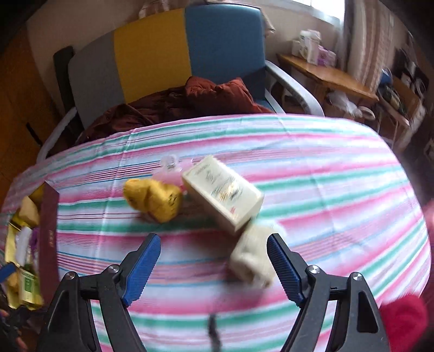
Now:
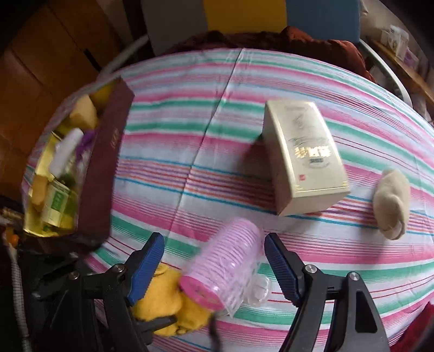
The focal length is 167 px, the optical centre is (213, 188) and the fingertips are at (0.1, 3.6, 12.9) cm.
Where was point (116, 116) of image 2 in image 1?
[48, 218]
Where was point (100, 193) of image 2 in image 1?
[52, 279]
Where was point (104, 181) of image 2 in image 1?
[52, 270]
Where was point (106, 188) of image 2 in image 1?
[55, 275]
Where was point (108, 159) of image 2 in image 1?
[50, 256]
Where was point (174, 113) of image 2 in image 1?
[85, 214]
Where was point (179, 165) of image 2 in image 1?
[93, 259]
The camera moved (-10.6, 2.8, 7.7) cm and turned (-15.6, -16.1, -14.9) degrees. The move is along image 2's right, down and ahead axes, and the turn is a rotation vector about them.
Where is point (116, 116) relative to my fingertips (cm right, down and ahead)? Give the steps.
Same point in image 1: (48, 218)
Lens distortion: too large to triangulate
Depth ≈ 20.5 cm
Right of the camera ≈ -14.7 cm
Down from the camera ≈ -11.1 cm
From the fingertips = (right, down, depth) − fingertips = (-14.7, -11.1, 20.5) − (0.1, 3.6, 12.9) = (-14.8, -14.7, 7.6) cm
Is that point where the fingertips would close? no
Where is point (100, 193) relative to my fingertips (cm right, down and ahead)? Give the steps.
Same point in image 1: (52, 279)
Lens distortion: too large to triangulate
Depth ≈ 16.3 cm
Right of the camera ≈ -13.1 cm
Down from the camera ≈ 0.5 cm
From the fingertips = (right, down, depth) − fingertips = (-13.1, 0.5, 16.3) − (0.1, 3.6, 12.9) = (-13.2, -3.1, 3.4) cm
Is that point where the fingertips would close? no
